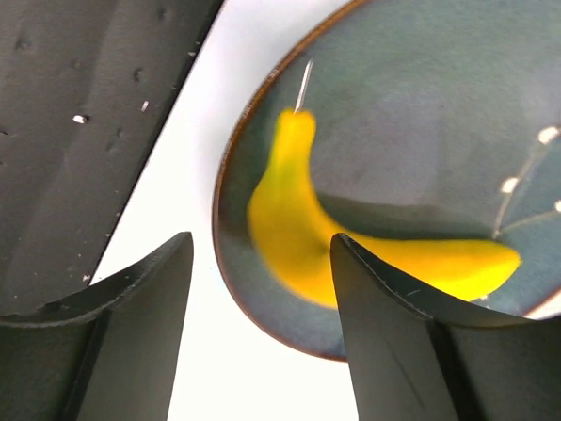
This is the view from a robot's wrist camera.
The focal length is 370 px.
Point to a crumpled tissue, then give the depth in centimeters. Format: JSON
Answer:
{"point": null, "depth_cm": null}
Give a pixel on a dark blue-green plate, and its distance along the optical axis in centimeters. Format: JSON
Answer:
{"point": [410, 110], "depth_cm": 16.3}
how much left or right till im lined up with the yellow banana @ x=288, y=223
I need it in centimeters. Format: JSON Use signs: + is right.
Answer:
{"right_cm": 1.2}
